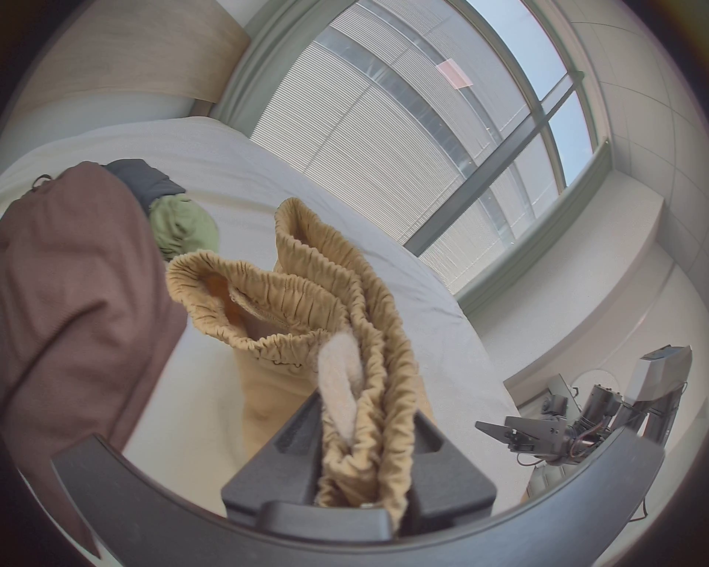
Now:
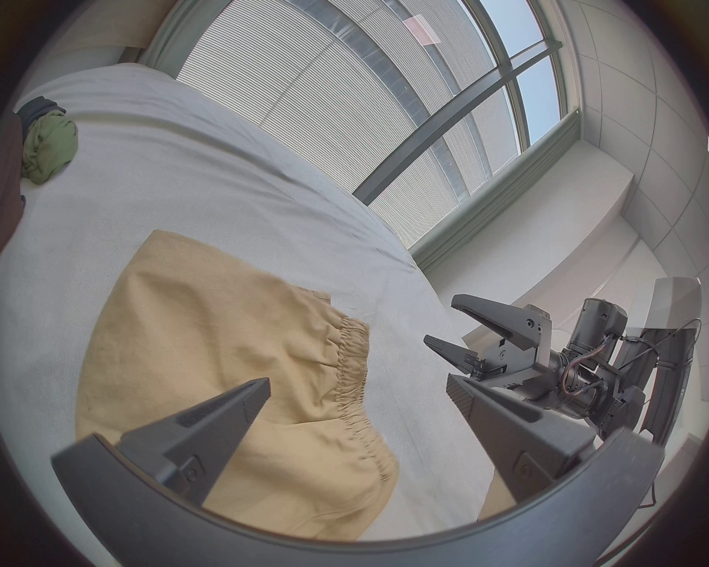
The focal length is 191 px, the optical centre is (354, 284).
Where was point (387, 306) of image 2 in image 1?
[447, 362]
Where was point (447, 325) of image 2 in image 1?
[492, 372]
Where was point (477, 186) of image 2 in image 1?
[522, 229]
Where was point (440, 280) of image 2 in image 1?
[486, 323]
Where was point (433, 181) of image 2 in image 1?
[479, 228]
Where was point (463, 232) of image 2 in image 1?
[509, 275]
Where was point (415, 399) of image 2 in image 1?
[466, 434]
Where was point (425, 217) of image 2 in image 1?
[473, 263]
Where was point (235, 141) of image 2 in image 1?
[322, 217]
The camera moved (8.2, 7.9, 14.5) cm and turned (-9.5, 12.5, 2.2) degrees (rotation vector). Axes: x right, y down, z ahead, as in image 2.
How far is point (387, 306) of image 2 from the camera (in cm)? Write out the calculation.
In image 1: (447, 362)
Lens distortion: too large to triangulate
Estimated depth ≈ 43.2 cm
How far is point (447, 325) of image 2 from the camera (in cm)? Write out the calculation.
In image 1: (492, 372)
Lens distortion: too large to triangulate
Estimated depth ≈ 75.6 cm
